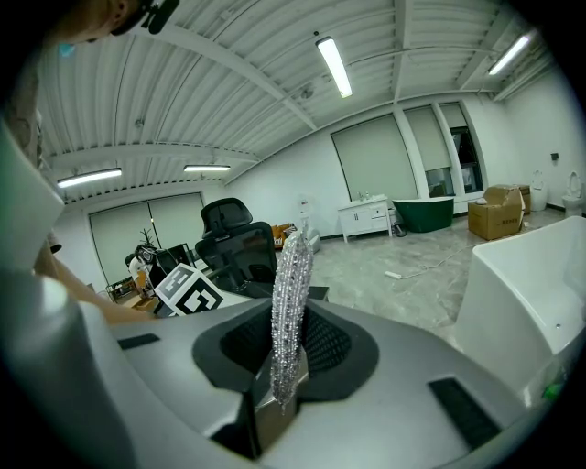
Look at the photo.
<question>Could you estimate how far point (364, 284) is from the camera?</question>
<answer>Approximately 141.3 cm</answer>
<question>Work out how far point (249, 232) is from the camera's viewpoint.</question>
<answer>Approximately 74.8 cm</answer>
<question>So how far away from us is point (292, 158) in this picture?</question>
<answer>Approximately 352.4 cm</answer>
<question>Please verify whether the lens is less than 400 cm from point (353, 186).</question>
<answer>Yes</answer>
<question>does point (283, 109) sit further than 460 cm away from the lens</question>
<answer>No</answer>
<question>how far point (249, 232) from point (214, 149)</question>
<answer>Approximately 315.2 cm</answer>
